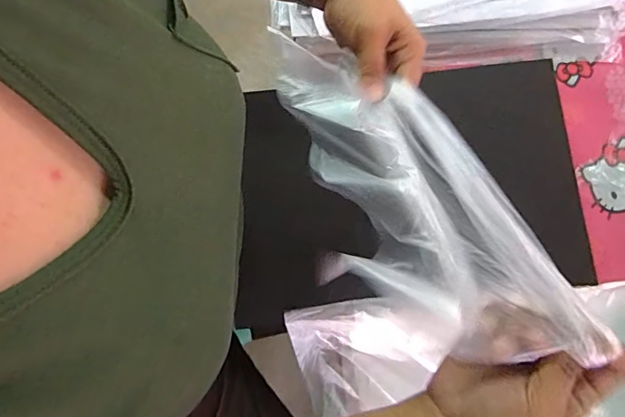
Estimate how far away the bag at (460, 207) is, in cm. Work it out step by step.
Edges: (277, 35), (527, 361)
True size ≈ 28.8 cm
Size in the image = √((527 − 277)² + (361 − 35)²) = 411 px
Focal length ≈ 450 px
Depth = focal length × true size / size in the image = 450 × 28.8 / 411 = 31.5 cm
